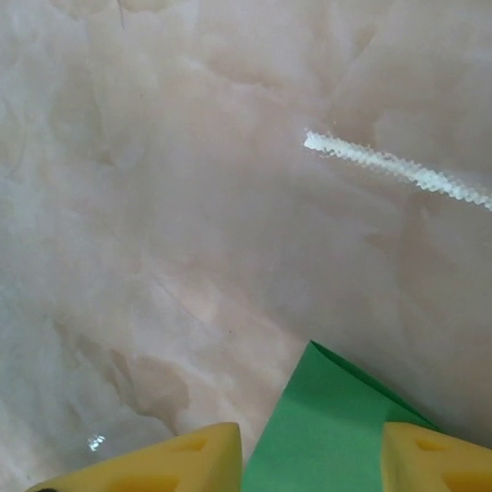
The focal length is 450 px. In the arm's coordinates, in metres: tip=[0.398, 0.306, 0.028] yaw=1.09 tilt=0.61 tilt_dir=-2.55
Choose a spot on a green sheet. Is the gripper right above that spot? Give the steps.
Green sheet: at (313, 480)
Spot straight below the gripper: (348, 410)
Gap right in the picture ≈ -0.011 m
Gap up in the picture ≈ -0.023 m
Picture right, in the arm's axes = (cos(yaw), sin(yaw)) = (cos(1.09), sin(1.09)) = (0.462, 0.887)
Picture up, in the arm's axes = (-sin(yaw), cos(yaw)) = (-0.887, 0.462)
Move = gap right × picture right + gap up × picture up = -0.011 × (0.462, 0.887) + (-0.023) × (-0.887, 0.462) = (0.015, -0.020) m
Target = tip + move = (0.398, 0.306) + (0.015, -0.020) = (0.413, 0.286) m
Distance to move = √(0.015² + (-0.020)²) = 0.025 m
Lined up (within 0.02 m)? 0.025 ≥ 0.02, so no
